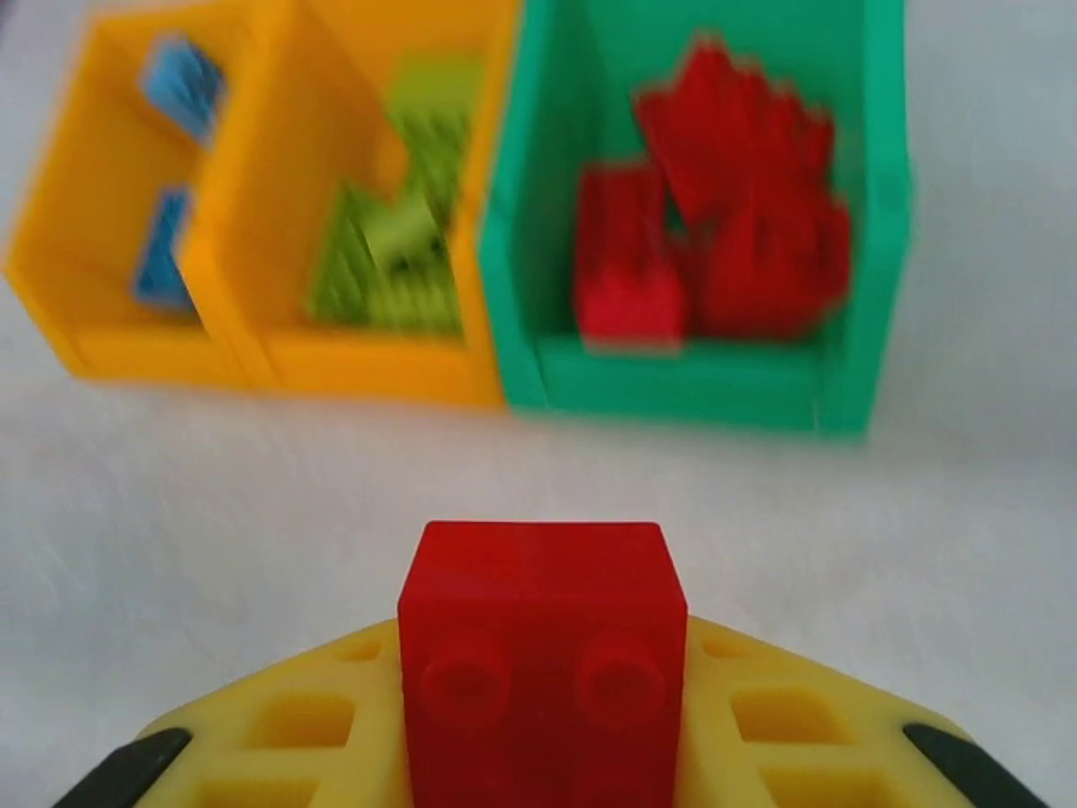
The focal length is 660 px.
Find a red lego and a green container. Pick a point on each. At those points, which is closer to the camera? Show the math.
Red lego: pixel (542, 665), depth ≈ 6.5 cm
Green container: pixel (690, 406), depth ≈ 21.8 cm
Comparison: 6.5 < 21.8
Closer: red lego
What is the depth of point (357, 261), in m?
0.30
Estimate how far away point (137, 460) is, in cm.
34.5
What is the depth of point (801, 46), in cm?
25.2
